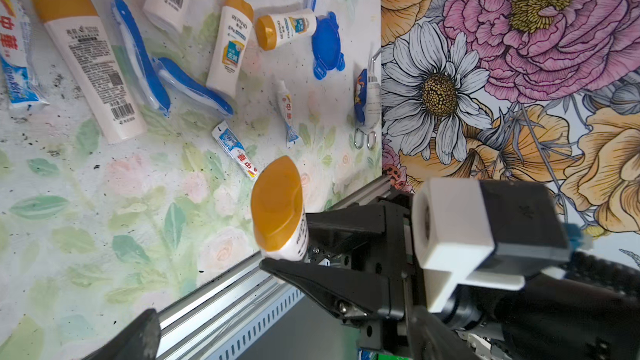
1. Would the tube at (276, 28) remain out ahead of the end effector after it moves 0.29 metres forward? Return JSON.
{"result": true}
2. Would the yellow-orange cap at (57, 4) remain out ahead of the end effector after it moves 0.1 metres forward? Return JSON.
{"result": true}
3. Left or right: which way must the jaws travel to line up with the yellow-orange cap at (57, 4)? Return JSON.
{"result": "left"}
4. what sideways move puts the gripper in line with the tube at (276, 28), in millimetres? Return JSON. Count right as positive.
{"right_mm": -16}
